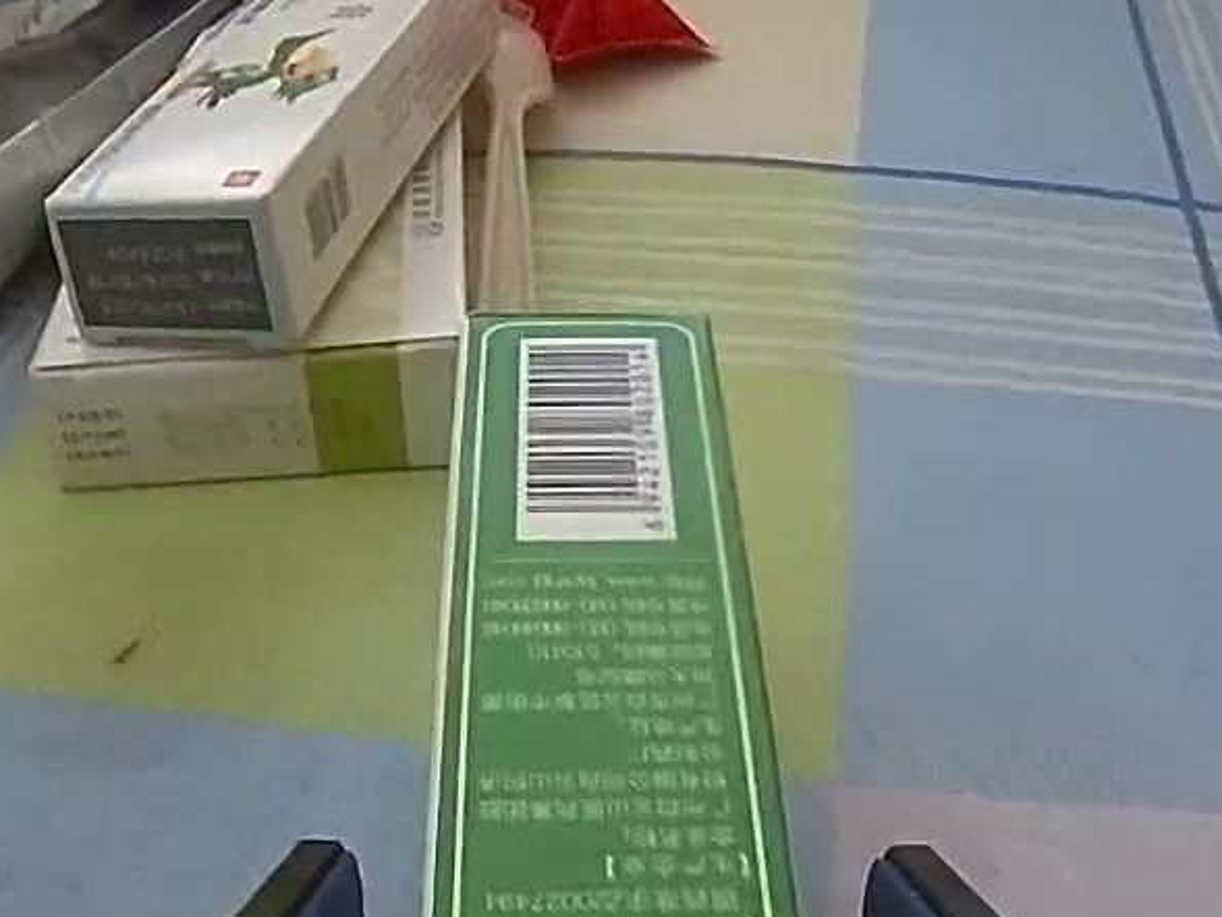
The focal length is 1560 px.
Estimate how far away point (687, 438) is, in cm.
14.7
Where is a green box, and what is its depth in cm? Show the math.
Location: (613, 727)
Opposite edges: (436, 765), (778, 763)
Apparent size = √((778 − 436)² + (765 − 763)²) = 342 px
Physical size ≈ 2.6 cm
Distance = focal length × physical size / apparent size = 1560 × 2.6 / 342 = 11.9 cm
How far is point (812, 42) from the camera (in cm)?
38.4
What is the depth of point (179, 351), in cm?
23.8
